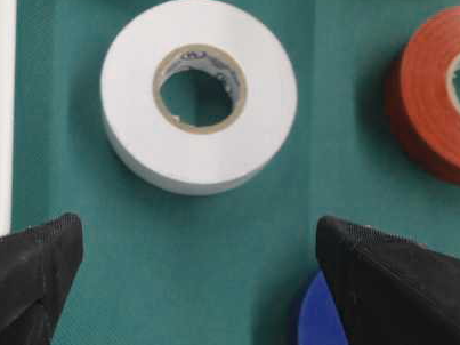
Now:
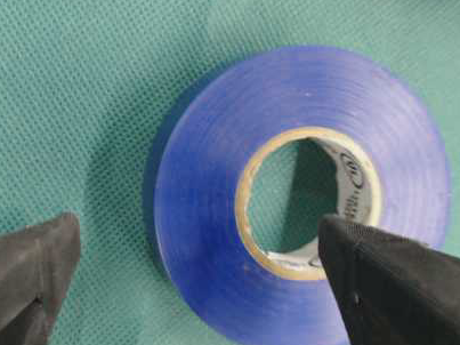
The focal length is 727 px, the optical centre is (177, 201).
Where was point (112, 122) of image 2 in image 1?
[260, 309]
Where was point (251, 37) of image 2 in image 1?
hidden
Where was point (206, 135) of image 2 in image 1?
[323, 304]
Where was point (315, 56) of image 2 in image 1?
hidden
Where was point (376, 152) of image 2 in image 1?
hidden
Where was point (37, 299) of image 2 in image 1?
on the gripper
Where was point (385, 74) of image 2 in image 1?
hidden
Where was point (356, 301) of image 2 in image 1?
on the gripper
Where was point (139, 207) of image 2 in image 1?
out of view
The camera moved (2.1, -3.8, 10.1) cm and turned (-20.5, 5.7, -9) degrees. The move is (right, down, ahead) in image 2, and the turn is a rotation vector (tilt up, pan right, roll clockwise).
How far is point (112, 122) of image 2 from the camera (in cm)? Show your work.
Same point in image 1: (260, 309)
Lens distortion: small
Without the rotation = (260, 309) rotated by (20.5, -5.7, 9) degrees = (190, 53)
Shift in x = 190 - 112 = 78 px
Pixels from centre = 190 - 177 = 13 px
Depth = (focal length * move right - pixels from centre * move ahead) / shift = (727 * 2.1 - 13 * 10.1) / 78 = (1526.7 - 131.3) / 78 = 1395.4 / 78 = 17.9 cm
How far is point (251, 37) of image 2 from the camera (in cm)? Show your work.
Same point in image 1: hidden, so can't triangulate
Depth ≈ 18.2 cm
